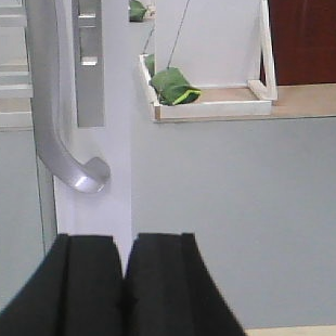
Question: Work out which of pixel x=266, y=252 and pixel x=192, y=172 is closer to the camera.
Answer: Pixel x=266, y=252.

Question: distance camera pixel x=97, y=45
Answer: 0.48 m.

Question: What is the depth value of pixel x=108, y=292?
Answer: 0.10 m.

